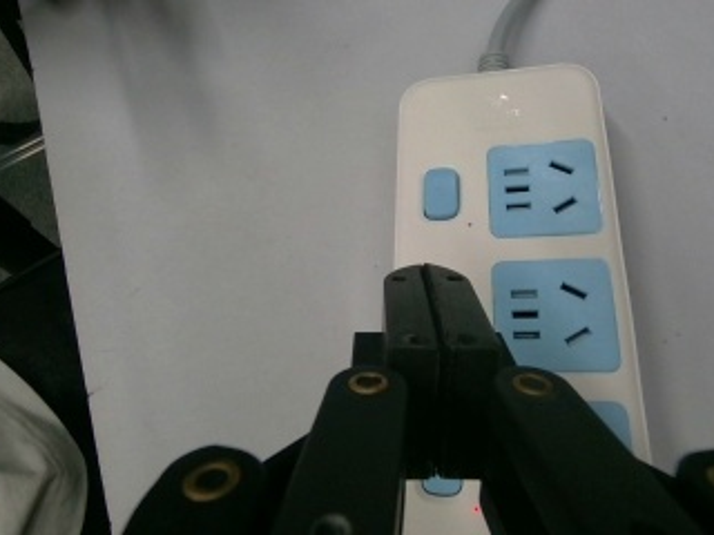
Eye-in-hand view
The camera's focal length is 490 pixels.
Query: farther from camera: the white bench located at (237, 224) than the point at (447, 114)? Reply YES or NO.
Result: YES.
Query: What's the range from the camera to the point at (581, 170)?
Result: The camera is separated from the point at (581, 170) by 15.4 cm.
Query: Distance from the point at (447, 114) to the white bench located at (237, 224)?
Result: The straight-line distance between the white bench located at (237, 224) and the point at (447, 114) is 10.2 cm.
Query: What is the true 3D distance from the point at (206, 239) to the power strip located at (507, 224)?
Result: The point at (206, 239) and the power strip located at (507, 224) are 13.2 cm apart.
Query: Tell me the distance from the viewpoint to the point at (507, 324).
Result: The image puts the point at (507, 324) at a depth of 14.4 cm.
Query: Roughly how much farther back than the power strip located at (507, 224) is the point at (10, 177)?
Result: Depth-wise, the point at (10, 177) exceeds the power strip located at (507, 224) by 111.2 cm.
